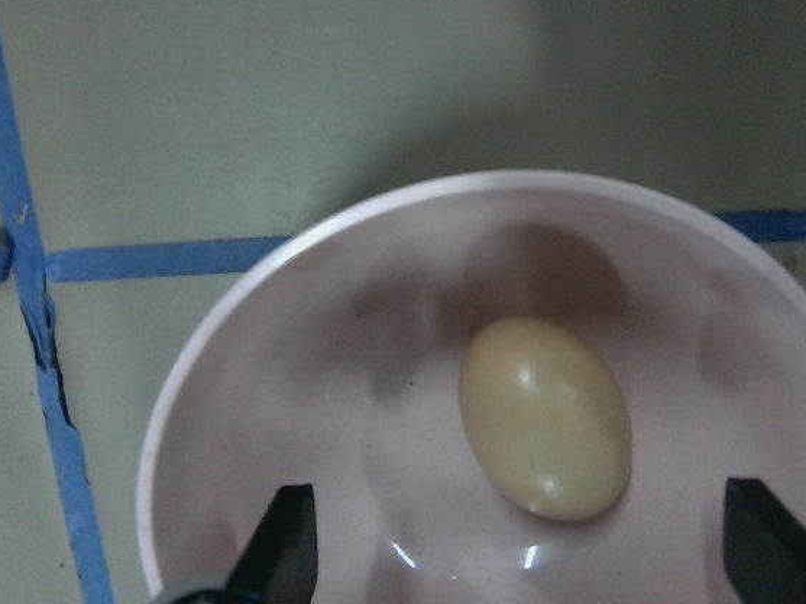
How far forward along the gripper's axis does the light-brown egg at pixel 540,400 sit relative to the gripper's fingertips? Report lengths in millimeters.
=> 8 mm
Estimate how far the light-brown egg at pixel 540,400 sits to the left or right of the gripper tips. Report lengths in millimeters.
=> 7 mm right
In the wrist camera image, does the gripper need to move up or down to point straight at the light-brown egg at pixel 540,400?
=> up
